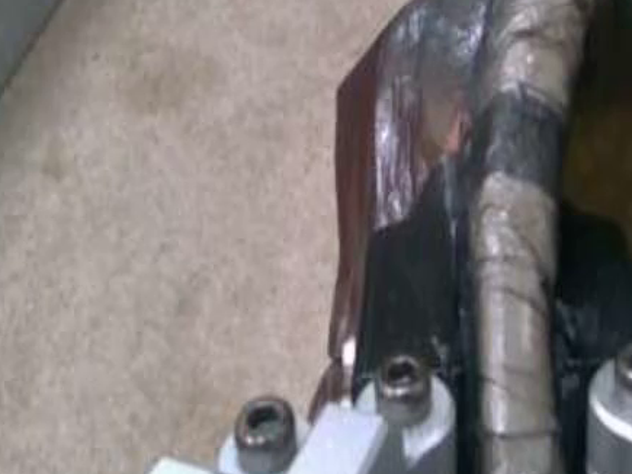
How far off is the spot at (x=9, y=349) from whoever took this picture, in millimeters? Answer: 530 millimeters from the camera.
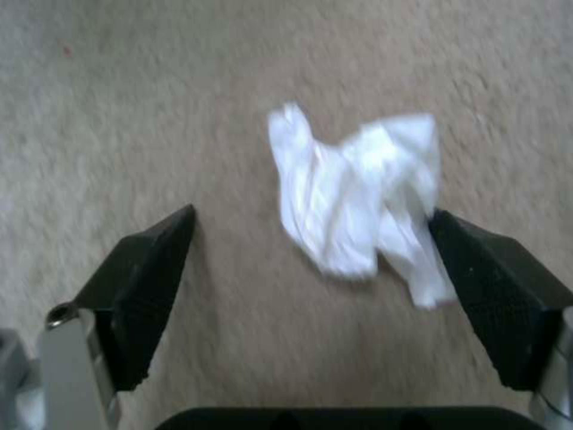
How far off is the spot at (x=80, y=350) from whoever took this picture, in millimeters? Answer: 64 millimeters from the camera.
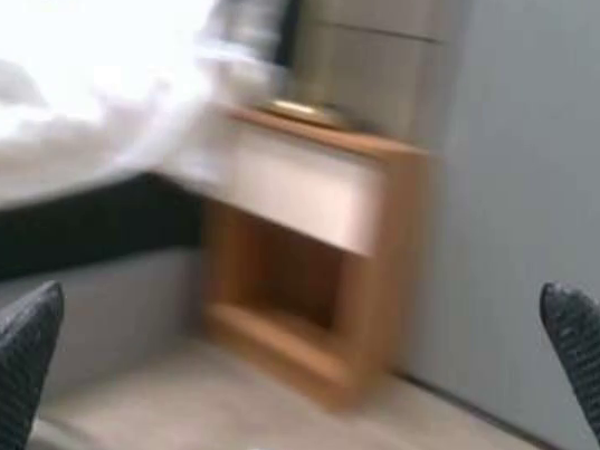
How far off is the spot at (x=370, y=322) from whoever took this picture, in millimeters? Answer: 1176 millimeters from the camera.
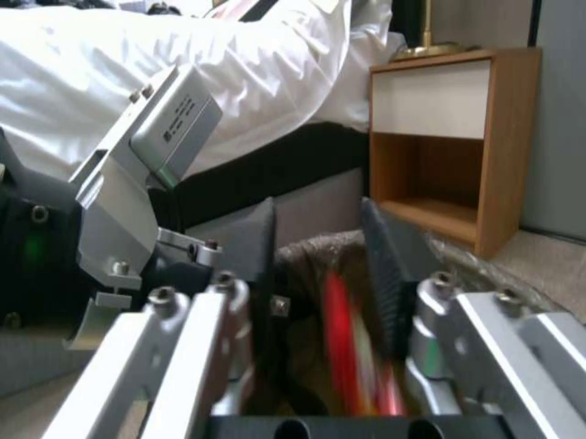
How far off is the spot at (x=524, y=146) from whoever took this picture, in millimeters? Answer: 823 millimeters from the camera.
